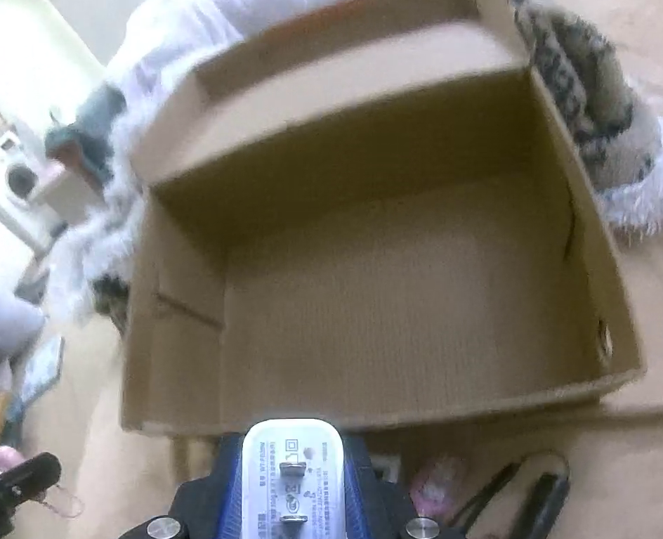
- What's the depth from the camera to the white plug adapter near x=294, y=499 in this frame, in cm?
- 10 centimetres.
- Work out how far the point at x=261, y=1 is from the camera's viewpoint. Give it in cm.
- 82 centimetres.
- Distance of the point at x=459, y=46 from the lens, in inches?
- 11 inches.
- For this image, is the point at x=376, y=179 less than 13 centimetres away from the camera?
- Nope.
